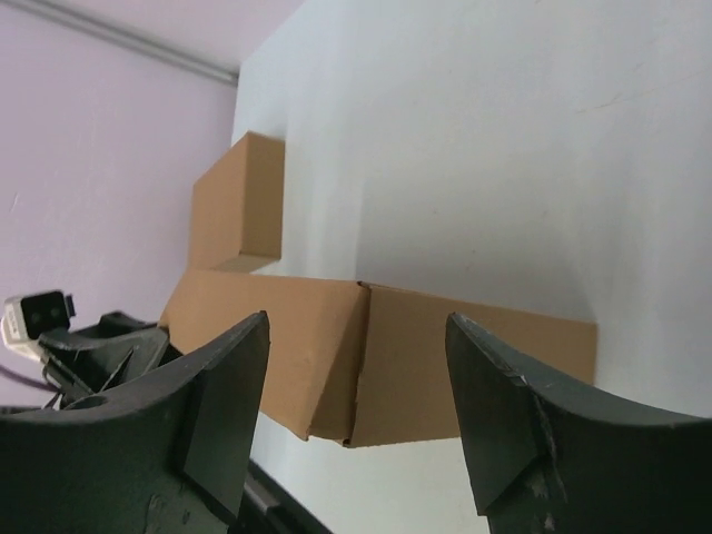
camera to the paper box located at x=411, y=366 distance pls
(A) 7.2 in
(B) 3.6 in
A
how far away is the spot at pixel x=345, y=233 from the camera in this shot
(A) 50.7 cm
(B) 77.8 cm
A
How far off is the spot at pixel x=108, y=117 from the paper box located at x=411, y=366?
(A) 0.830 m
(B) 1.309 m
A
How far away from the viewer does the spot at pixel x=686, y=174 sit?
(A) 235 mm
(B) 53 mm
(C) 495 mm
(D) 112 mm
A
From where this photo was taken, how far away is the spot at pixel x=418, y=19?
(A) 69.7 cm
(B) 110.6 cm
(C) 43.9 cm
C
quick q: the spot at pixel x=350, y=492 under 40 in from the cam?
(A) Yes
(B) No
A
